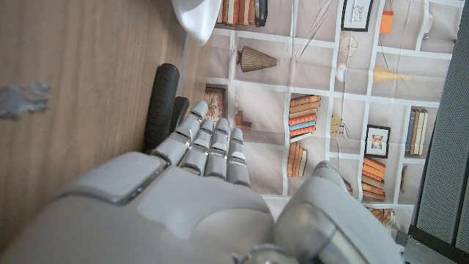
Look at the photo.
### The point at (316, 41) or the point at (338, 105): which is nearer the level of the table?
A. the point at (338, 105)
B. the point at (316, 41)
B.

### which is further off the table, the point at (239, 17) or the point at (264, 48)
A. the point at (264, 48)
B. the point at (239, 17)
A.

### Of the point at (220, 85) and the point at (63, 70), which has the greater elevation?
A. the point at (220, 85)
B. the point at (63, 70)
A.

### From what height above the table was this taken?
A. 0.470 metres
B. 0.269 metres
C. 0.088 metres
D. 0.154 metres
C.

